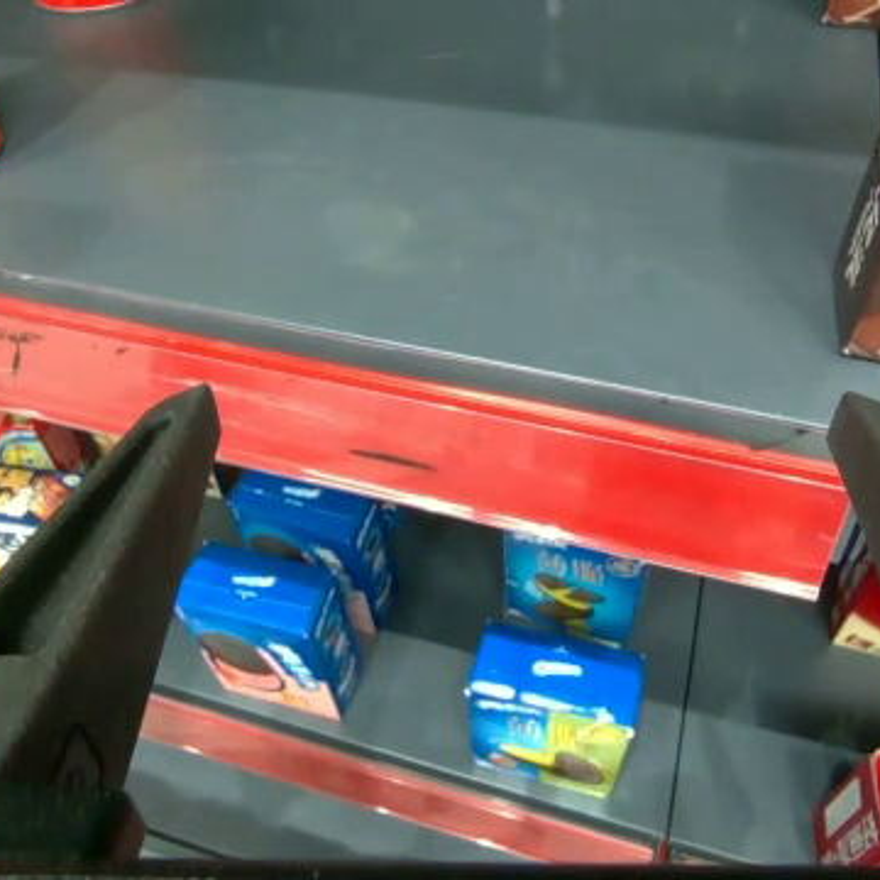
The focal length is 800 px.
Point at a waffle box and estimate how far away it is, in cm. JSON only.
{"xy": [556, 688], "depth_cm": 44.2}
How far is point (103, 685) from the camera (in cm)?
8.1
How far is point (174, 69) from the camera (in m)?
0.360
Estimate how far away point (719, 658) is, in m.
0.588
